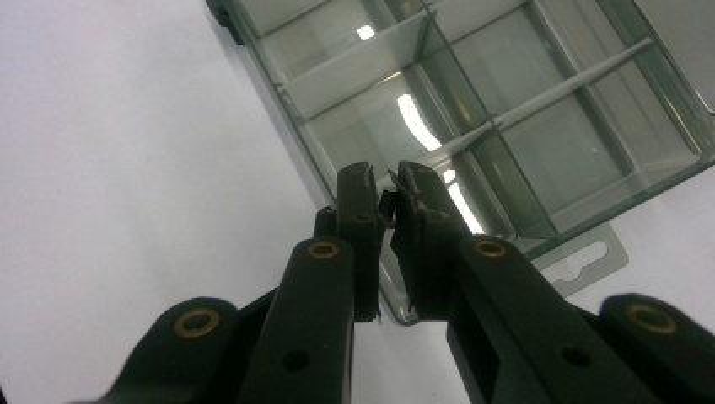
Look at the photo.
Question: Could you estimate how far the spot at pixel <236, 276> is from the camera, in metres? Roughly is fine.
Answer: 0.17

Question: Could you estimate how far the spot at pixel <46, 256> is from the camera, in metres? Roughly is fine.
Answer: 0.18

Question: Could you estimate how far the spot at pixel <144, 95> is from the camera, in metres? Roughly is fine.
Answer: 0.18

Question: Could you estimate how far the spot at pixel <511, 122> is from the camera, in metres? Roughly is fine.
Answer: 0.16

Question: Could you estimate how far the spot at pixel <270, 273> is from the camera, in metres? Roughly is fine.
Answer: 0.17

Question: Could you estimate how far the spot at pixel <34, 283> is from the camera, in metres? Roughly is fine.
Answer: 0.18

